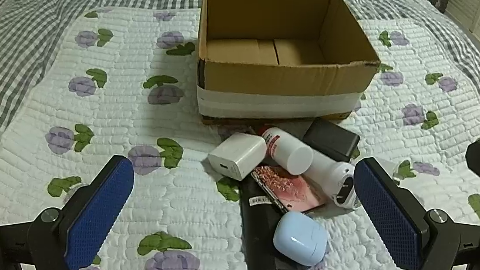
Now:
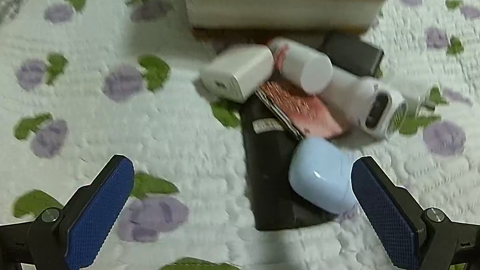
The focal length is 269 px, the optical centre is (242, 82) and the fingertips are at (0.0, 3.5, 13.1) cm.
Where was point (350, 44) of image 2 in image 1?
[331, 131]
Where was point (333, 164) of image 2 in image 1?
[306, 231]
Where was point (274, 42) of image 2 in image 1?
[268, 132]
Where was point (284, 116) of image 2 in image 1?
[273, 194]
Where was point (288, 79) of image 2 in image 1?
[277, 163]
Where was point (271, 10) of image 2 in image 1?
[266, 106]
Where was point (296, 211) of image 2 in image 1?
[277, 264]
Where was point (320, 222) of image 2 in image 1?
out of view
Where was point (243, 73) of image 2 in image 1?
[242, 160]
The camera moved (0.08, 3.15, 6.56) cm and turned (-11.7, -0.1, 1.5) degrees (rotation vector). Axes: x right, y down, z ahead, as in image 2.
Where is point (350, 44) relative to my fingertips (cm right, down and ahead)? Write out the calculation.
Match in image 1: (331, 131)
Lens distortion: too large to triangulate
Depth by eye ~ 25.9 cm
Right of the camera ~ 11.1 cm
Down from the camera ~ -4.0 cm
From the fingertips = (right, down, depth) - fingertips = (11.1, -4.0, 25.9) - (0.0, 3.5, 13.1) = (11.1, -7.5, 12.8) cm
Would closing now pinch that exact spot? no
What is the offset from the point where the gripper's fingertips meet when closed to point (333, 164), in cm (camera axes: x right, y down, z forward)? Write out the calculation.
Match in image 1: (306, 231)
Lens distortion: too large to triangulate
Depth by eye ~ 15.2 cm
Right of the camera ~ 5.5 cm
Down from the camera ~ 5.0 cm
From the fingertips = (right, down, depth) - fingertips = (5.5, 5.0, 15.2) - (0.0, 3.5, 13.1) = (5.5, 1.5, 2.1) cm
Would closing now pinch that exact spot? no
